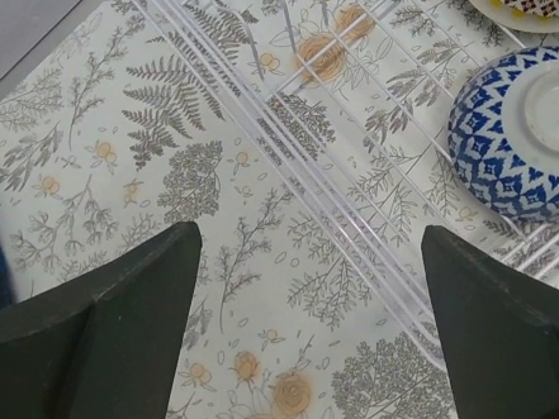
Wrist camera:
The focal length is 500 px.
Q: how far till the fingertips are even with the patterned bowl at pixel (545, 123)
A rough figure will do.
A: About 12 cm.
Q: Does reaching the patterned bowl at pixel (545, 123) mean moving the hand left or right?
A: That's right.
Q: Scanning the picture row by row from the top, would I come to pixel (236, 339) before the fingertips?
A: No.
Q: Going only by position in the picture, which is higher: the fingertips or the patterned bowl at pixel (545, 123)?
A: The patterned bowl at pixel (545, 123) is higher in the picture.
